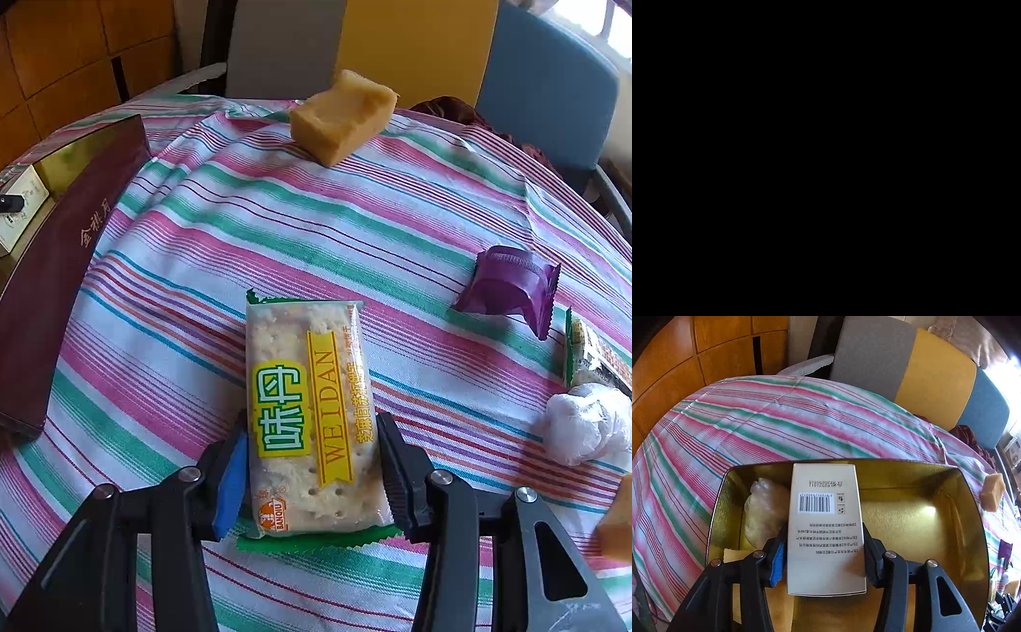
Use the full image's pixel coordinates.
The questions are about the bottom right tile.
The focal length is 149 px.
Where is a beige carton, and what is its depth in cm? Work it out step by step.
Location: (824, 530)
Edges: (787, 530), (863, 530)
Size in the image = 863 - 787 = 76 px
Real size ≈ 4.9 cm
Depth = focal length * real size / size in the image = 149 * 4.9 / 76 = 9.6 cm
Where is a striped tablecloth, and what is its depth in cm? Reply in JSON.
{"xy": [753, 425], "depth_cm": 21.8}
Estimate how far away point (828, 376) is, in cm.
68.5
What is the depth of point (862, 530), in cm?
9.4
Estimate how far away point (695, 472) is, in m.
0.168
